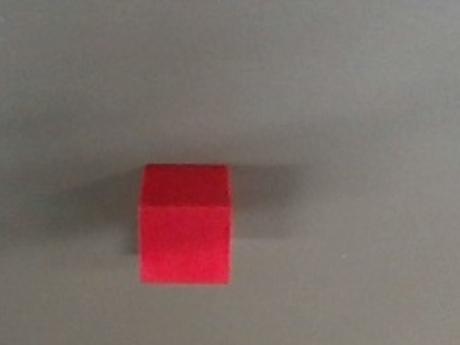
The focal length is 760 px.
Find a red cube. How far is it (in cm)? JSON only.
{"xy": [186, 199], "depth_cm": 28.7}
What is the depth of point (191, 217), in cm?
28.4
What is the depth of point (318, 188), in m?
0.32
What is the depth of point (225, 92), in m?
0.30
